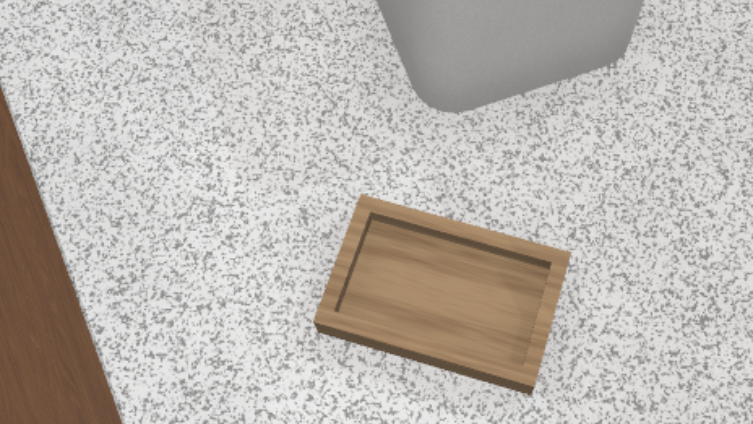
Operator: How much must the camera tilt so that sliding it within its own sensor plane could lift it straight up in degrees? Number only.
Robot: 65
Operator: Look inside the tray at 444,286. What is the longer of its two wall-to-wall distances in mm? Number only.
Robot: 96
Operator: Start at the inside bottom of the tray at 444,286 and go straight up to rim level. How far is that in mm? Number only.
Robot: 10
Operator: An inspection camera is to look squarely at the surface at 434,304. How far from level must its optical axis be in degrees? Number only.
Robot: 90
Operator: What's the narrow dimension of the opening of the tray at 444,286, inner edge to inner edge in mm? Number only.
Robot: 56
